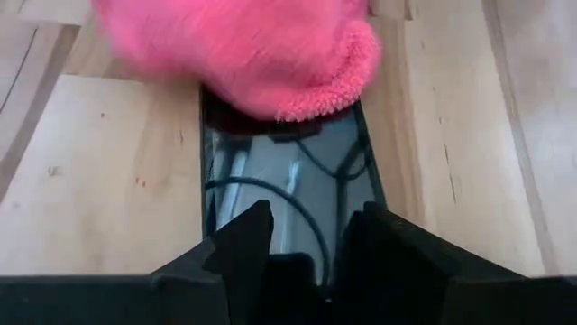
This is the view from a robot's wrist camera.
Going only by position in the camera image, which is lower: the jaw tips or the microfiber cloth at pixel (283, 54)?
The jaw tips.
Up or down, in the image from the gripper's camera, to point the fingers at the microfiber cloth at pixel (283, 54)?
up
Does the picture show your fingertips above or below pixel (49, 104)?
Below.
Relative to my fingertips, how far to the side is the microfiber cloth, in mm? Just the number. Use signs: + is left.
13
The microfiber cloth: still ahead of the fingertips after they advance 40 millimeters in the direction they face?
Nope.
